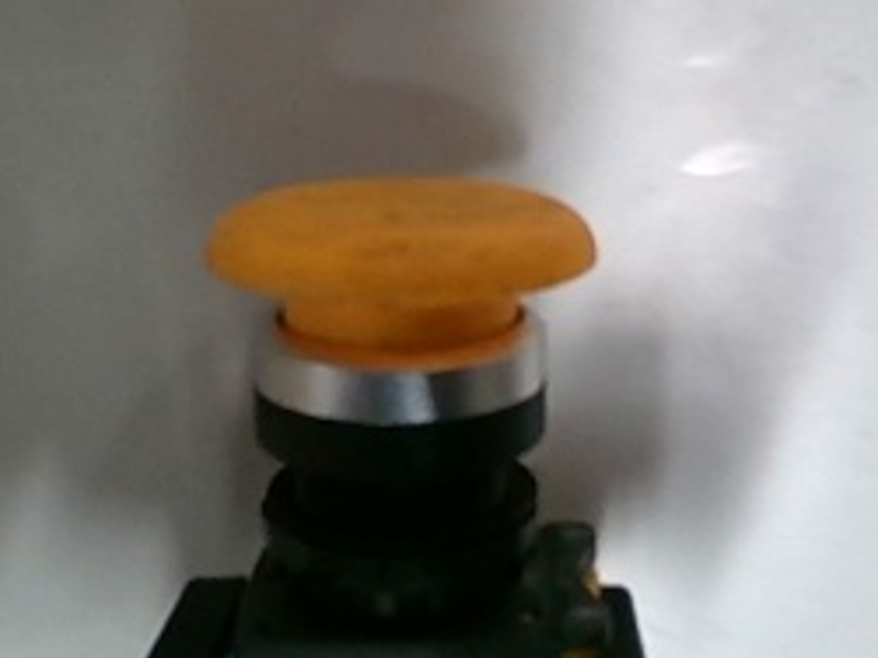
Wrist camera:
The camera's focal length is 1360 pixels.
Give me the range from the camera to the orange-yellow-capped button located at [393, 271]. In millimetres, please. 146 millimetres
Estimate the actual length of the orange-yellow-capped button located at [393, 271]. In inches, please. 1.6 inches
